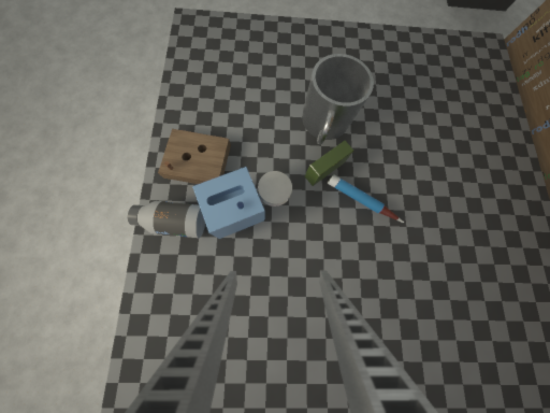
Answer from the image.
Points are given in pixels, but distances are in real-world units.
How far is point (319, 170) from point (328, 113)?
8.2 cm
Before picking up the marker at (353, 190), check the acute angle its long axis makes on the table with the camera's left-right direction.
32 deg
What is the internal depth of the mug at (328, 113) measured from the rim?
8.8 cm
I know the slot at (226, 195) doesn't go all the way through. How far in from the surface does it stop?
1.7 cm
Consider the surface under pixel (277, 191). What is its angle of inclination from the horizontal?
0 deg
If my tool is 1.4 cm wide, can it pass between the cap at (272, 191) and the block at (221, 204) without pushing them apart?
no
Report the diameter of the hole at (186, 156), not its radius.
1.5 cm
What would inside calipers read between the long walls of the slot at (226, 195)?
1.3 cm
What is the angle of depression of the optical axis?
75 deg
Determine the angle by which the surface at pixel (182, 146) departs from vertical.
89 deg
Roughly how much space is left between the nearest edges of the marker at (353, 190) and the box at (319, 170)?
0.6 cm
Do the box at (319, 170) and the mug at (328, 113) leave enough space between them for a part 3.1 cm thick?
no
